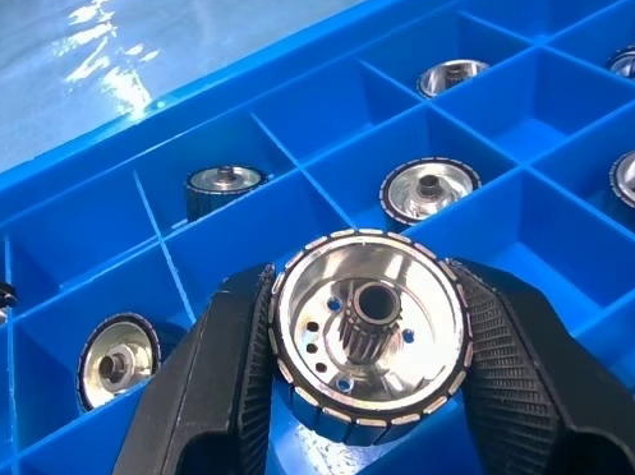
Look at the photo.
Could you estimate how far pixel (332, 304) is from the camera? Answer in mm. 91 millimeters
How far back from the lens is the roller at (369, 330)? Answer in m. 0.083 meters
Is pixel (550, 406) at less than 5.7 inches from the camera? yes
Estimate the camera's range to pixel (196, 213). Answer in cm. 20.3 centimeters
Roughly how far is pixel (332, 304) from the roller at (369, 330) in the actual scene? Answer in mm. 10 millimeters
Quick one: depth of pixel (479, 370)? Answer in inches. 3.3 inches
